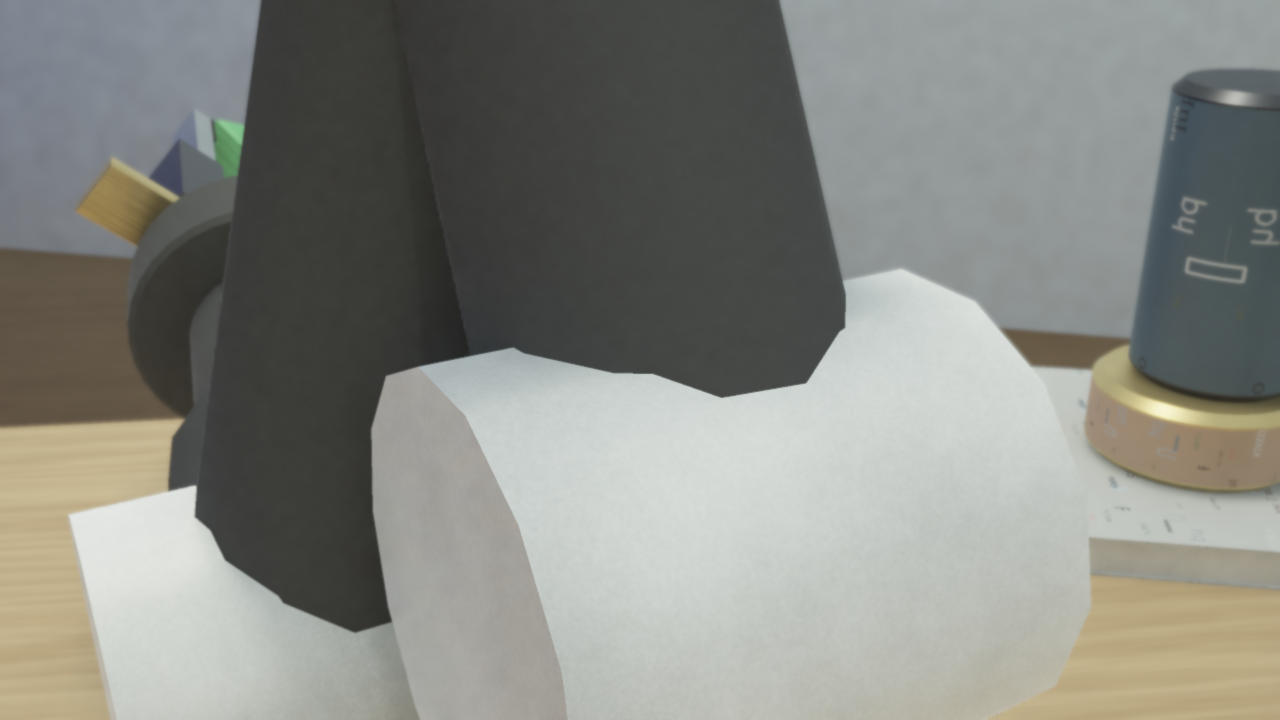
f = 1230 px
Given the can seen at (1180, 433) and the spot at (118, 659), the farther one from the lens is the can seen at (1180, 433).
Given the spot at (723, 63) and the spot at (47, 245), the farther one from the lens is the spot at (47, 245).
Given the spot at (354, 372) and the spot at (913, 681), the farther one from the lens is the spot at (354, 372).
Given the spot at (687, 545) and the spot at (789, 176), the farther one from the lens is the spot at (789, 176).
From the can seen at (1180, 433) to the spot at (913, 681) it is 35.4 centimeters.
